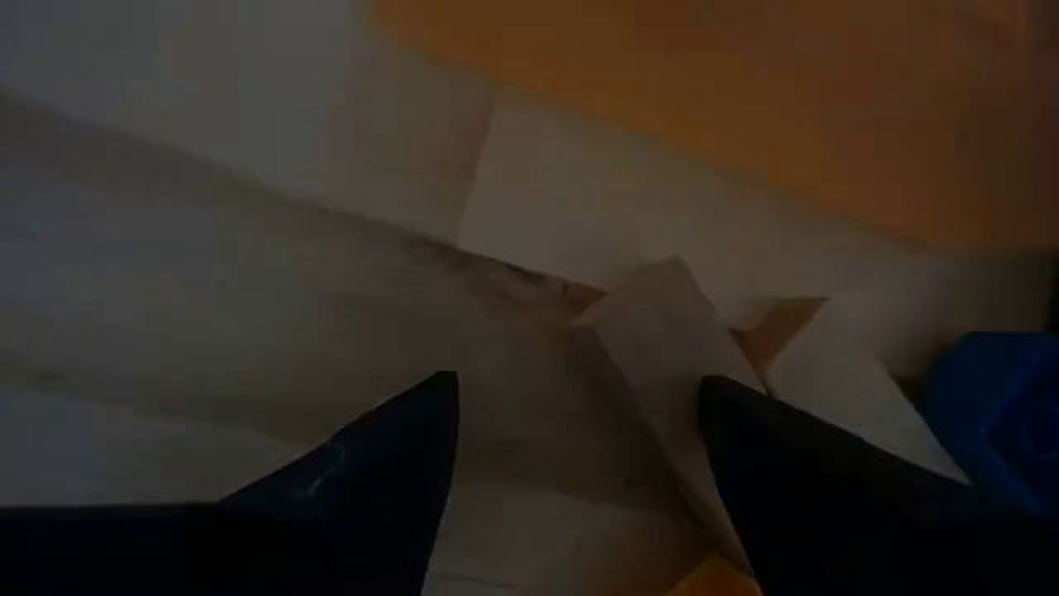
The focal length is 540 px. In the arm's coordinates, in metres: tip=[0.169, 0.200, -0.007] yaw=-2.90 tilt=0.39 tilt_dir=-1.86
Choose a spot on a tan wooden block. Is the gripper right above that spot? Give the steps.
Tan wooden block: pixel (664, 356)
Going straight down, the gripper lands at: (580, 388)
Offset right in the picture ≈ 0.015 m
Offset up in the picture ≈ 0.007 m
Picture right, in the arm's axes = (cos(yaw), sin(yaw)) = (cos(-2.90), sin(-2.90)) = (-0.971, -0.239)
Picture up, in the arm's axes = (-sin(yaw), cos(yaw)) = (0.239, -0.971)
Move = offset right * picture right + offset up * picture up = 0.015 * (-0.971, -0.239) + 0.007 * (0.239, -0.971) = (-0.013, -0.010) m
Goal = tip + move = (0.169, 0.200) + (-0.013, -0.010) = (0.156, 0.190) m
Distance to move = sqrt((-0.013)^2 + (-0.010)^2) = 0.016 m
Lined up (within 0.02 m)? 0.016 < 0.02, so yes
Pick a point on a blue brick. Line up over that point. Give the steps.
Blue brick: pixel (1000, 398)
Going straight down, the gripper lands at: (580, 388)
Offset right in the picture ≈ 0.096 m
Offset up in the picture ≈ -0.004 m
Picture right, in the arm's axes = (cos(yaw), sin(yaw)) = (cos(-2.90), sin(-2.90)) = (-0.971, -0.239)
Picture up, in the arm's axes = (-sin(yaw), cos(yaw)) = (0.239, -0.971)
Move = offset right * picture right + offset up * picture up = 0.096 * (-0.971, -0.239) + (-0.004) * (0.239, -0.971) = (-0.094, -0.019) m
Goal = tip + move = (0.169, 0.200) + (-0.094, -0.019) = (0.075, 0.181) m
Distance to move = sqrt((-0.094)^2 + (-0.019)^2) = 0.096 m
Lined up before moving (within 0.02 m)? 0.096 >= 0.02, so no
